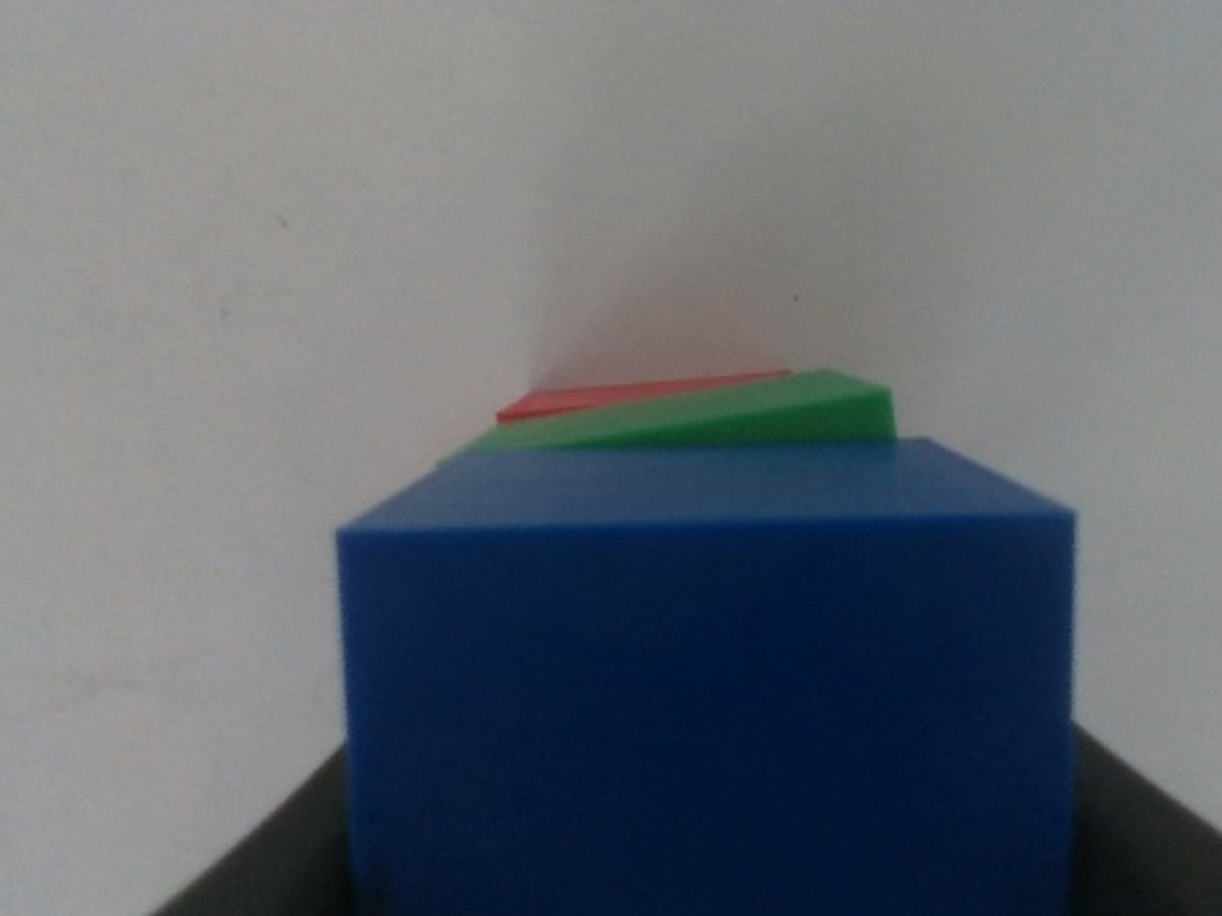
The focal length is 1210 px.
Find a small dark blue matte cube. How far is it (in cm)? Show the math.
Position in the image: (710, 648)
Opposite edges: (347, 703), (1070, 703)
Size in pixels = 1070 - 347 = 723 px
True size ≈ 5.4 cm
Depth = focal length · true size / size in pixels = 1210 · 5.4 / 723 = 9.0 cm
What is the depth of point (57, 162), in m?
0.219
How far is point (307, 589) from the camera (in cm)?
22.9
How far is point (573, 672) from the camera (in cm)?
8.9
